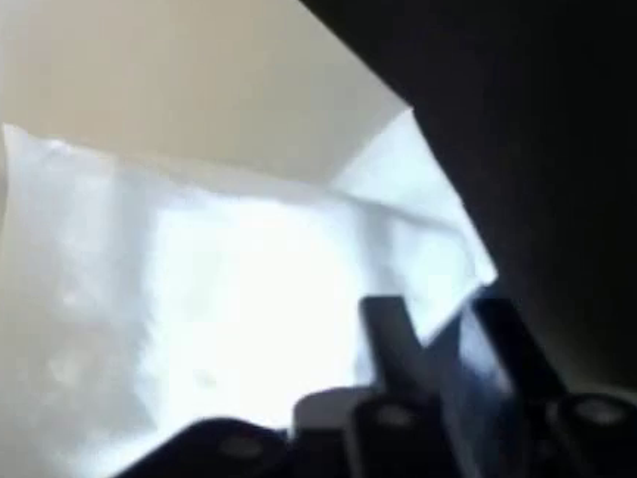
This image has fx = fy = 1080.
What's the distance from my viewpoint to the surface at (598, 194)? (Unit: cm) Digits only.
36.3
the depth at the surface at (412, 74)? (Unit: cm) Digits only.
34.3
depth of the surface at (595, 244)
(Unit: cm) Digits only.
36.7
